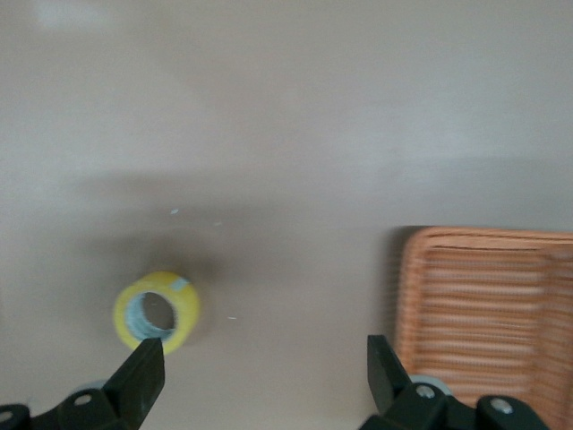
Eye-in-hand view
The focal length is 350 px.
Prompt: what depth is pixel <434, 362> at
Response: About 49.7 centimetres

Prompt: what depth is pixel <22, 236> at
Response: About 51.6 centimetres

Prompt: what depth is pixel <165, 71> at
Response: About 47.6 centimetres

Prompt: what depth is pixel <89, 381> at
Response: About 53.6 centimetres

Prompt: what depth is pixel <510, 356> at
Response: About 49.1 centimetres

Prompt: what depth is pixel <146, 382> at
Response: About 13.0 centimetres

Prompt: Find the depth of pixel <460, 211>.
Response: About 47.7 centimetres

